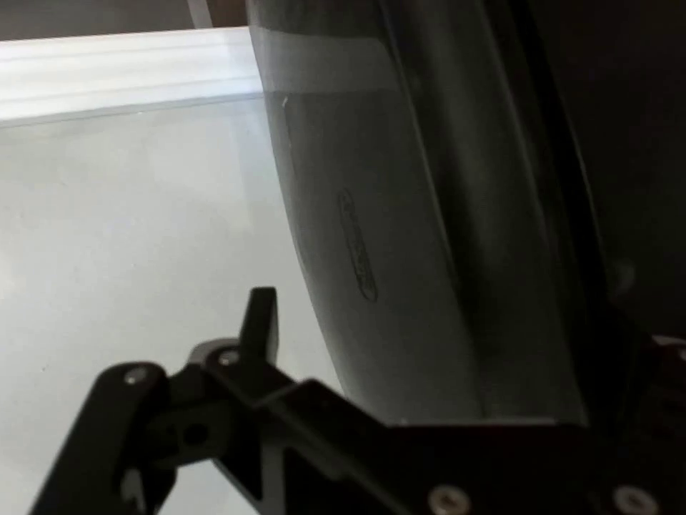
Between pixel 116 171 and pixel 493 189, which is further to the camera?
pixel 116 171

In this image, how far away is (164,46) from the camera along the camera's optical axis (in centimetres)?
43.5

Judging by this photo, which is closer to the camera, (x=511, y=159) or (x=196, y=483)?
(x=511, y=159)

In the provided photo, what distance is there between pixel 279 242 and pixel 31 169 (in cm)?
19.0

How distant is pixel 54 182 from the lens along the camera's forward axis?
0.376m

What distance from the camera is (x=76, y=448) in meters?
0.085

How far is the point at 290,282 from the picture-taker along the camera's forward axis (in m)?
0.424

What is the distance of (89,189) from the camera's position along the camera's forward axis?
38.4 centimetres

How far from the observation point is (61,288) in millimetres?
360

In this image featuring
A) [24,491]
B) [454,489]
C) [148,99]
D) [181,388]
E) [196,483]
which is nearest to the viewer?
[454,489]

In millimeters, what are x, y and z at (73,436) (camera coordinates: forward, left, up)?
(88, 46, -31)

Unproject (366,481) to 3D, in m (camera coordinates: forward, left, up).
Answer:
(0.074, -0.003, -0.031)

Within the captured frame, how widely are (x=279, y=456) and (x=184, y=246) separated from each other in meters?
0.328

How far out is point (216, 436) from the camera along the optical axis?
0.376ft

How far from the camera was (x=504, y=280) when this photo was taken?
0.449 ft

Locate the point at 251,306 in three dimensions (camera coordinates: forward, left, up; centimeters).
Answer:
(14.0, 2.5, -1.3)

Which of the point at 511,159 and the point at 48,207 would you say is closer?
the point at 511,159

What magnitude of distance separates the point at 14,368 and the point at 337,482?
1.116 ft

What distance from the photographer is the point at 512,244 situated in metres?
0.132

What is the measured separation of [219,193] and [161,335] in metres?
0.121

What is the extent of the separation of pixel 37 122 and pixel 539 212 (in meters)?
0.384

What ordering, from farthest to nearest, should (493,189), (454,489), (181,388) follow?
(493,189), (181,388), (454,489)

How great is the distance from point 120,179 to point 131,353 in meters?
0.132
